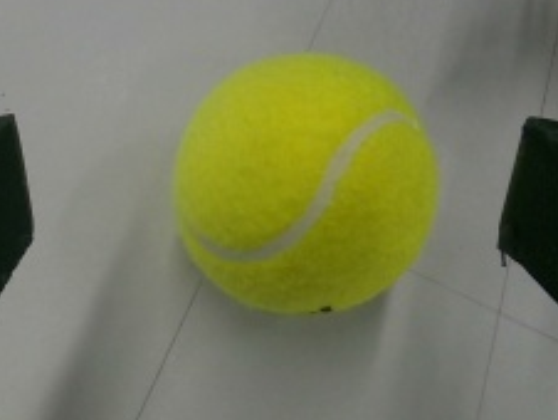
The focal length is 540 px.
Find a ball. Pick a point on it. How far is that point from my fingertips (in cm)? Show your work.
Where the fingertips would meet: pixel (255, 165), depth ≈ 10.8 cm
Ball: pixel (307, 181), depth ≈ 10.8 cm
Forward = object depth − fingertip depth = 10.8 − 10.8 = 0.0 cm
Right of the fingertips ≈ 1.0 cm
Down from the fingertips ≈ 0.3 cm
Distance = √(forward² + right² + down²) = √(0.0² + 1.0² + 0.3²) = 1.0 cm
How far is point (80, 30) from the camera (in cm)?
18.5
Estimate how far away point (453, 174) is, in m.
0.191
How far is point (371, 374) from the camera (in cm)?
15.8
